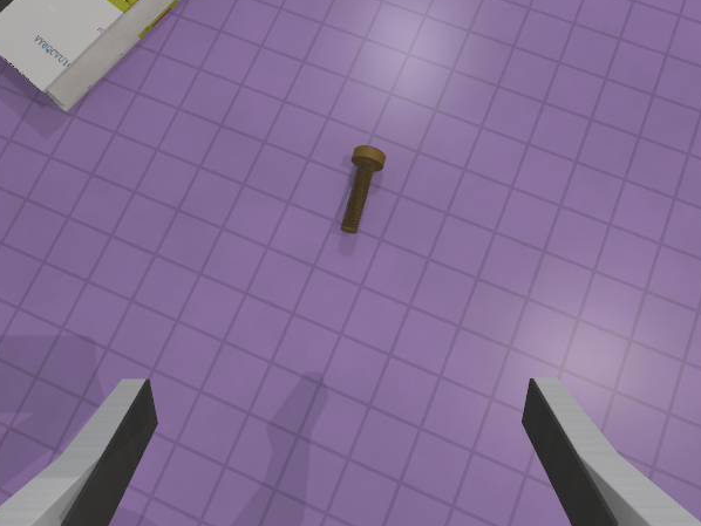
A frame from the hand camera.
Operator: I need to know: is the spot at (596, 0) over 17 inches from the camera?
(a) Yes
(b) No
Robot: b
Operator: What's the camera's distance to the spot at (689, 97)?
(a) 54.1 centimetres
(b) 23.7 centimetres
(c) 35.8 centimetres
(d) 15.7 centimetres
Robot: b
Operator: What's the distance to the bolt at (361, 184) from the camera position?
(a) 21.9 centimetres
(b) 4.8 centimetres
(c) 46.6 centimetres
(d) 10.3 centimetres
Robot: a
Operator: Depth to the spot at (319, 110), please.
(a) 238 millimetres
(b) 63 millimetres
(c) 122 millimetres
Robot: a
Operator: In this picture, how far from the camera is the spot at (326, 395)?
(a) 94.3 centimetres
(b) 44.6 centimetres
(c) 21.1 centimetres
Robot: c
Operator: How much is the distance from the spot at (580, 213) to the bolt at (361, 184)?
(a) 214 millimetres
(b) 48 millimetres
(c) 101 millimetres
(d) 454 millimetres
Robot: c
